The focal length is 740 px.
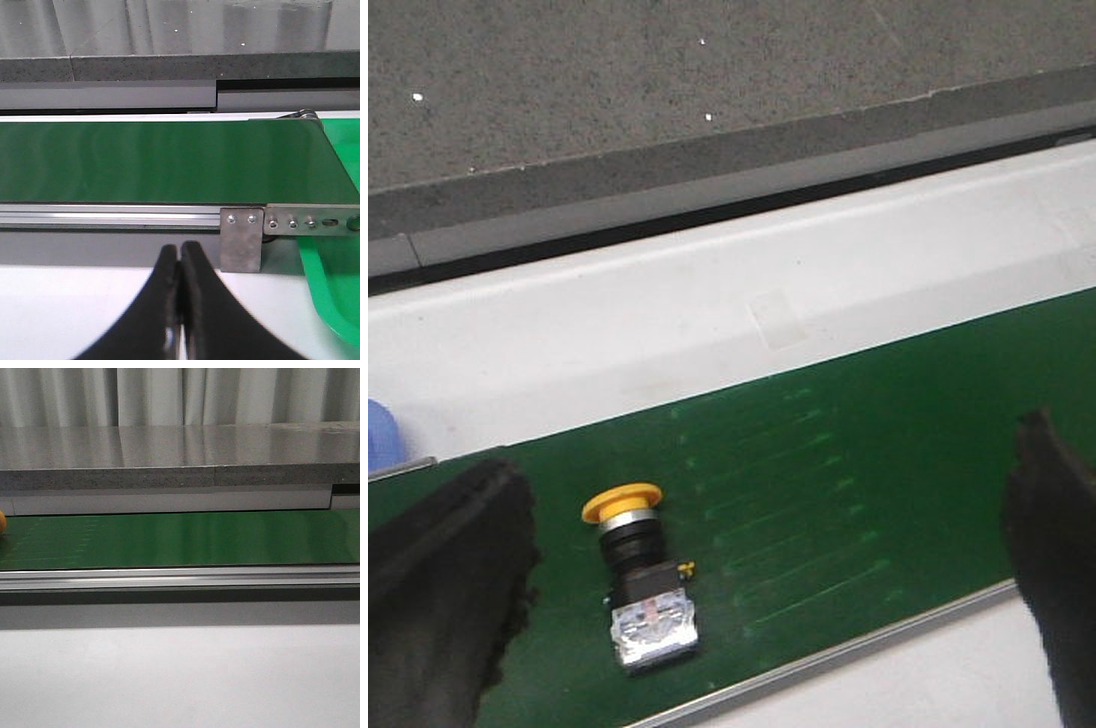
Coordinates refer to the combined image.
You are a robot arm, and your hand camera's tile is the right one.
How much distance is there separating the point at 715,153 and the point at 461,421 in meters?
0.24

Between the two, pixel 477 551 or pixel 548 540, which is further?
pixel 548 540

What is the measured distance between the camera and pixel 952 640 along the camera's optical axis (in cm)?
42.8

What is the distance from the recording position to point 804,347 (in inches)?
20.51

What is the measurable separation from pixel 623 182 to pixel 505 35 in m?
0.15

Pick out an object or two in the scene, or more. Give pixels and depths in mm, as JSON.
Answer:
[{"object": "button", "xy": [641, 583], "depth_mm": 351}]

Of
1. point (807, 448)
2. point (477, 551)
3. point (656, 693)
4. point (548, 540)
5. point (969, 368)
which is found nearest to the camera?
point (477, 551)

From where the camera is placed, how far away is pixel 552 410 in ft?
1.59

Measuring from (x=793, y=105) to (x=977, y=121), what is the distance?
15.7cm

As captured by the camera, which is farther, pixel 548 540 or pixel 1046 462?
pixel 548 540

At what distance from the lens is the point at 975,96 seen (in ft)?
1.77

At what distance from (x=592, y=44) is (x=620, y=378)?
0.25 metres

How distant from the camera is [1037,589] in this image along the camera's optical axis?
105 mm

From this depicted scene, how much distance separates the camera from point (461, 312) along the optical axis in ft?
1.71

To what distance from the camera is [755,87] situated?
20.73 inches

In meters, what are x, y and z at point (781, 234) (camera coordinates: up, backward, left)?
(0.102, -0.577, -0.039)

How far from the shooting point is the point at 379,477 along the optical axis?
38.2 cm

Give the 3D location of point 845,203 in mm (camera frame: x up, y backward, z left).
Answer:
(131, -599, -92)
